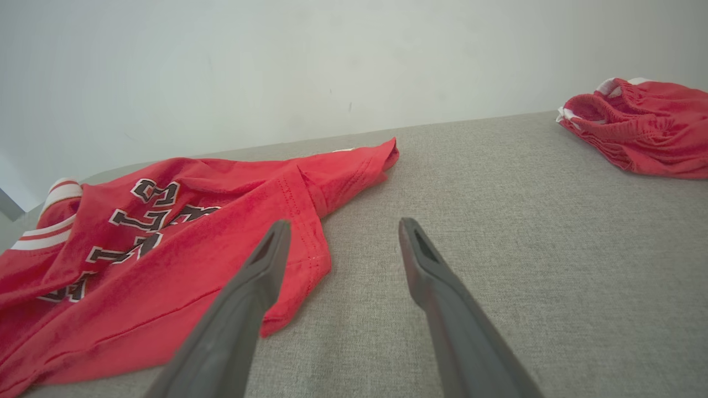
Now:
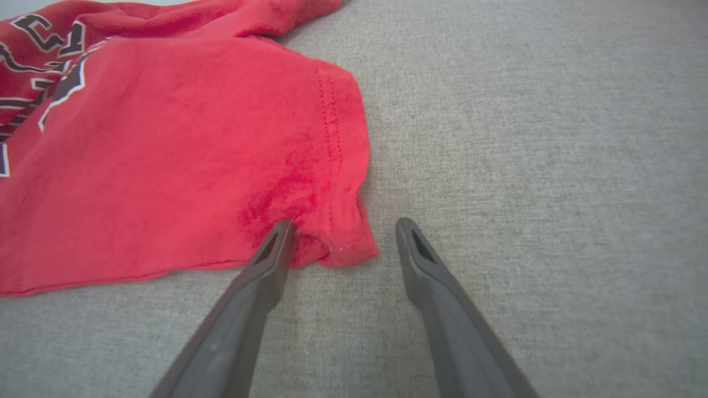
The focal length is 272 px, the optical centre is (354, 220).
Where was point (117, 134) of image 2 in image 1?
hidden
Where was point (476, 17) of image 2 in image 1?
[504, 212]
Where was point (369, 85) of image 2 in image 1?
hidden
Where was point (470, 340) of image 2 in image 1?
on the gripper
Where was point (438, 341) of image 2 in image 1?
on the gripper
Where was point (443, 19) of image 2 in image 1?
[478, 211]
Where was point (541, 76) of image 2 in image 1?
[569, 282]
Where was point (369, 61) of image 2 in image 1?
hidden
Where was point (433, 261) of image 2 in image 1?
on the gripper
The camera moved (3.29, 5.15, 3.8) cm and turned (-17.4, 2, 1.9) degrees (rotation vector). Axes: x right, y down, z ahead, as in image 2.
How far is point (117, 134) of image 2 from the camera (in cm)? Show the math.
Same point in image 1: hidden, so can't triangulate
Depth ≈ 13.1 cm
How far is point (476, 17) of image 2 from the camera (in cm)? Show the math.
Same point in image 1: (504, 212)
Lens distortion: small
Corrected for the turn = (504, 212) rotated by (17.4, -2, -1.9) degrees = (499, 122)
Disparity in y = 122 − 17 = 105 px
Pixels from centre = 122 − 220 = -98 px
Depth = (focal length × move down − pixels from centre × move ahead) / disparity = (272 × 5.15 − (-98) × 3.8) / 105 = (1400.8 − (-372.4)) / 105 = 1773.2 / 105 = 16.9 cm
